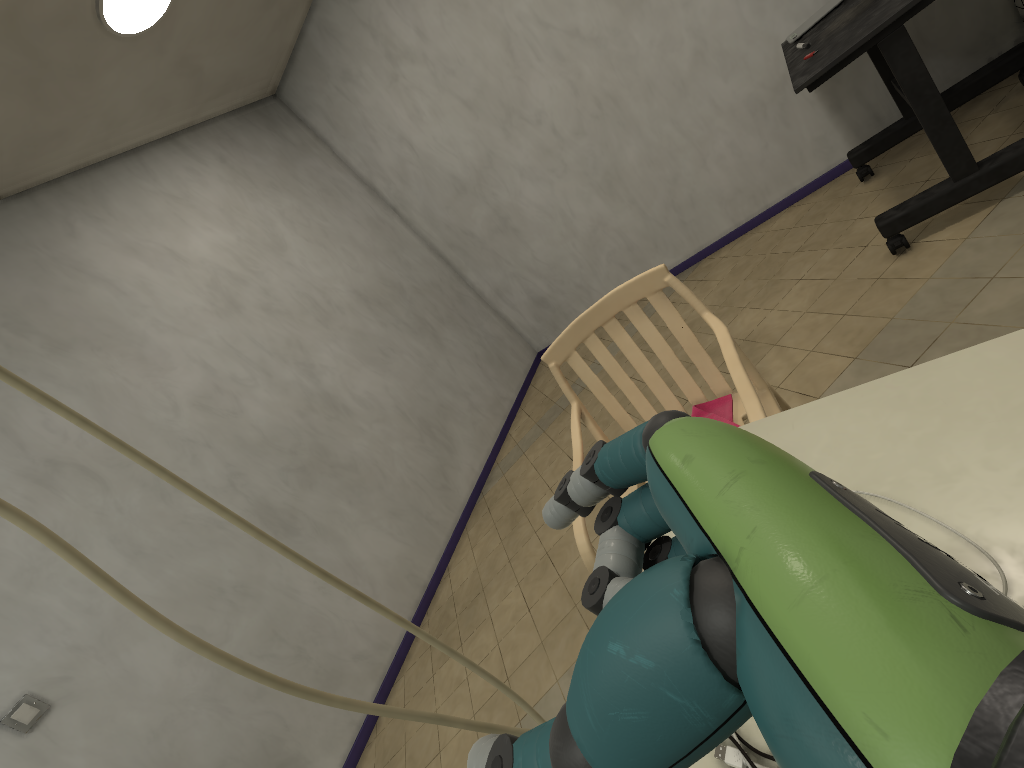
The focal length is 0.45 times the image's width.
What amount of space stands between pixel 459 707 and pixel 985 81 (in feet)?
10.915

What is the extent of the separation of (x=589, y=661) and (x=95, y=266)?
9.700 ft

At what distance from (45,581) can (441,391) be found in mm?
2061

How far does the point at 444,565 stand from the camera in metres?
2.799

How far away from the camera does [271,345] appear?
8.692ft

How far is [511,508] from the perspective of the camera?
8.941ft

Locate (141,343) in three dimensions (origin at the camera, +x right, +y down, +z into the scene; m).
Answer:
(-1.710, -0.187, 2.251)

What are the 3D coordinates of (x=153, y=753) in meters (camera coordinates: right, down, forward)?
(-1.304, 1.344, 1.775)

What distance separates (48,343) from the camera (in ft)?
6.664

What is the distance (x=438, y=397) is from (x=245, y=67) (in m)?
2.243

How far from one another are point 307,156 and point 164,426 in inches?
82.09

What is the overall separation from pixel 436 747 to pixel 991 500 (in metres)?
2.037

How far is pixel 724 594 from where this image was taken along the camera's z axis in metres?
0.085

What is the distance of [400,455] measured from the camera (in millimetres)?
2904

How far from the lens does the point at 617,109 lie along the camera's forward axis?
2.731 metres

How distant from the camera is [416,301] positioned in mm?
3461

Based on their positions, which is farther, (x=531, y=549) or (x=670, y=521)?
(x=531, y=549)

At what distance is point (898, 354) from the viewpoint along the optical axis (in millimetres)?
1558

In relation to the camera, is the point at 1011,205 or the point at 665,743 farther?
the point at 1011,205

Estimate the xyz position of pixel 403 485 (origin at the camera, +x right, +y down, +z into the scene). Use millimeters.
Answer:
(-632, 591, 2841)

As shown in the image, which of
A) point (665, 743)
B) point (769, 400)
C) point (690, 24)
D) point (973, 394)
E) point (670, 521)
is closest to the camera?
point (665, 743)

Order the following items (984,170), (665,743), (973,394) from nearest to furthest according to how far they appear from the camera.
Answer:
(665,743) < (973,394) < (984,170)

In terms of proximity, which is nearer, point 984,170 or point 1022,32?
point 984,170
